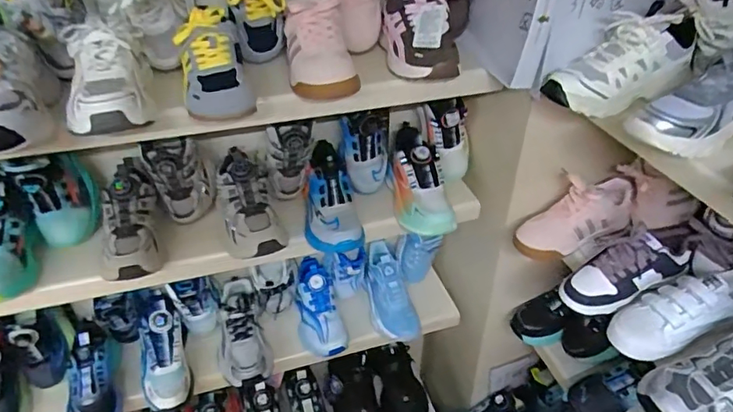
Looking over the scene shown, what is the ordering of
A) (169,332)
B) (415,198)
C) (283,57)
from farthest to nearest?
(169,332) > (415,198) > (283,57)

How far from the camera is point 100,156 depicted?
0.911 metres

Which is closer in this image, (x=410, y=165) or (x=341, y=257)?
(x=410, y=165)

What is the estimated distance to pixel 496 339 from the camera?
1.207m

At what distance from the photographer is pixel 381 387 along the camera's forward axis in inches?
48.10

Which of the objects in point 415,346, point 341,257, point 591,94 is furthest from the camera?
point 415,346

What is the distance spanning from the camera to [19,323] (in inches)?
37.55

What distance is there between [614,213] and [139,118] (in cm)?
77.5

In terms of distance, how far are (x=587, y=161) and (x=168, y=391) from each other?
2.941ft

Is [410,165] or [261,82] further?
[410,165]

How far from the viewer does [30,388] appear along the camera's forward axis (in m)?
0.984

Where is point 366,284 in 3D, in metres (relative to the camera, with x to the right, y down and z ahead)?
(-0.001, 0.177, 1.150)

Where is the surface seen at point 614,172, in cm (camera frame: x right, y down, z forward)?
(44.3, -5.9, 90.9)

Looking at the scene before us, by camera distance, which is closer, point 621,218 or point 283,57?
point 283,57

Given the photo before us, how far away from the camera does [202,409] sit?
113.7 centimetres

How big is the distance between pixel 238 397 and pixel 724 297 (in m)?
0.961

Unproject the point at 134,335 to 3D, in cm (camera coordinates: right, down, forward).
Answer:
(-49.4, 27.7, 108.3)

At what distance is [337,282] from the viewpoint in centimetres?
114.9

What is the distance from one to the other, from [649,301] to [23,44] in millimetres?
920

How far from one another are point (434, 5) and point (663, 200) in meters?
0.488

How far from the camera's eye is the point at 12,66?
0.620 meters

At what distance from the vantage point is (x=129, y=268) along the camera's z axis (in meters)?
0.791

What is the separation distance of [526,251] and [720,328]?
0.298m
